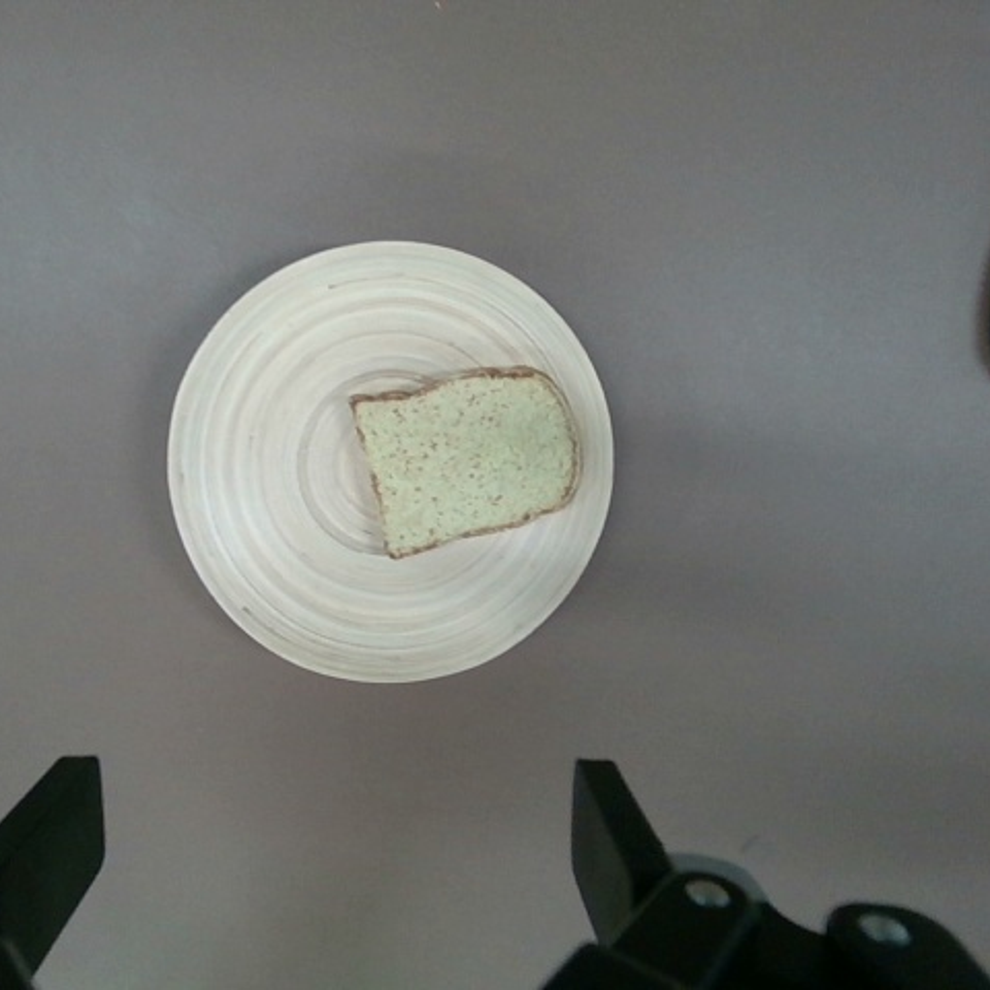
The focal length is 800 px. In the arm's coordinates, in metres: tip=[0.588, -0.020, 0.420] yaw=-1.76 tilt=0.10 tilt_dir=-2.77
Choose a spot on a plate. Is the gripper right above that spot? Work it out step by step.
Plate: pixel (273, 504)
Spot straight below the gripper: (344, 494)
Gap right in the image ≈ -0.050 m
Gap up in the image ≈ -0.004 m
Image right, in the arm's axes = (cos(yaw), sin(yaw)) = (cos(-1.76), sin(-1.76)) = (-0.188, -0.982)
Image up, in the arm's axes = (-sin(yaw), cos(yaw)) = (0.982, -0.188)
Move = gap right * image right + gap up * image up = -0.050 * (-0.188, -0.982) + (-0.004) * (0.982, -0.188) = (0.005, 0.050) m
New position = tip + move = (0.588, -0.020) + (0.005, 0.050) = (0.593, 0.030) m
Distance to move = sqrt(0.005^2 + 0.050^2) = 0.050 m
Lined up (within 0.02 m)? 0.050 >= 0.02, so no
